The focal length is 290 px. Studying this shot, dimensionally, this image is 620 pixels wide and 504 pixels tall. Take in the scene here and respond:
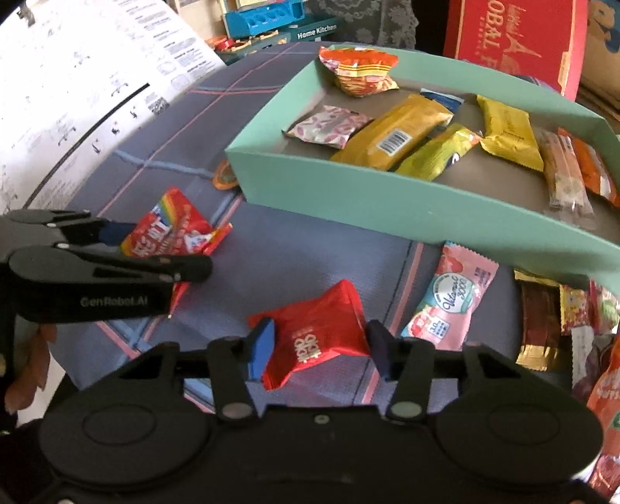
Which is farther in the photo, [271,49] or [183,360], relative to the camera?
[271,49]

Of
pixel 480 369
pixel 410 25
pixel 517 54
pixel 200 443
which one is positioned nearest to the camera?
pixel 200 443

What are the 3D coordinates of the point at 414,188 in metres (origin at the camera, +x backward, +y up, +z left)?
(-0.160, 0.040, -0.055)

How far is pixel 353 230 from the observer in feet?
0.690

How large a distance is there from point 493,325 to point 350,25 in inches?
45.26

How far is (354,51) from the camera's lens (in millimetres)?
254

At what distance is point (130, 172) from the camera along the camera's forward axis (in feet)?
0.960

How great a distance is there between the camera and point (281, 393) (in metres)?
0.155

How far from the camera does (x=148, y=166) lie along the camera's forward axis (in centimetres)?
29.3

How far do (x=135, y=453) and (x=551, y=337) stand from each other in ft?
0.711

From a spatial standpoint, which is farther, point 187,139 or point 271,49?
point 271,49

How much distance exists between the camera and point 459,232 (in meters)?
0.175

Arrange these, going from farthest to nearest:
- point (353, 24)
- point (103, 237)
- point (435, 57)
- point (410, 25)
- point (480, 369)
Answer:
point (353, 24) > point (410, 25) > point (435, 57) > point (103, 237) > point (480, 369)

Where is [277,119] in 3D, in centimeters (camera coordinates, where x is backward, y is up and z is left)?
(-24.3, 12.6, 4.0)

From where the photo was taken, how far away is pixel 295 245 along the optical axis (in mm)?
209

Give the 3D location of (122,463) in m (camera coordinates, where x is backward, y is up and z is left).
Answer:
(-0.032, -0.038, 0.036)

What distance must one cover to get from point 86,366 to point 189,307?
0.379 ft

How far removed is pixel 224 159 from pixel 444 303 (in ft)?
0.800

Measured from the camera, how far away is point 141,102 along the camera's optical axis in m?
0.403

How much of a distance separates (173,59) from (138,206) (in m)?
0.438

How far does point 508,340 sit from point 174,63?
0.706m

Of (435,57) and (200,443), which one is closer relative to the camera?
(200,443)

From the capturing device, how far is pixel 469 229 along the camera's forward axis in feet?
0.554
